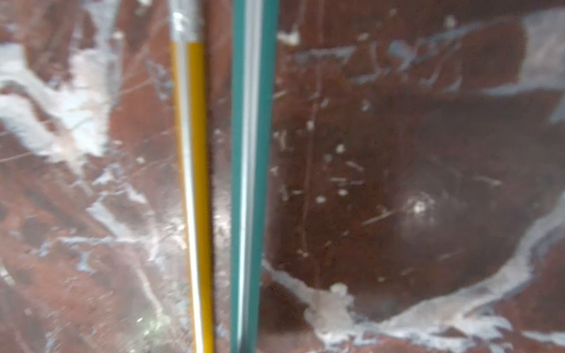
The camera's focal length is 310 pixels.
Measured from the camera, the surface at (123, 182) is 9 cm away.
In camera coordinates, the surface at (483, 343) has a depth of 10 cm.
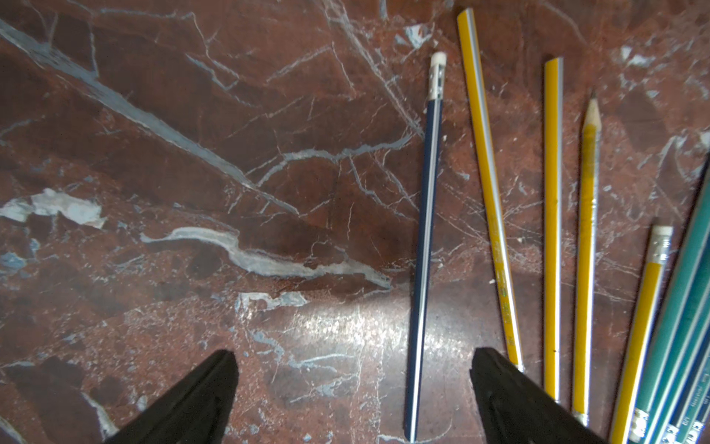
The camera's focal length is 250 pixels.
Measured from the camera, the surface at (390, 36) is 12 cm away.
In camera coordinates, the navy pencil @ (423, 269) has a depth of 13 cm.
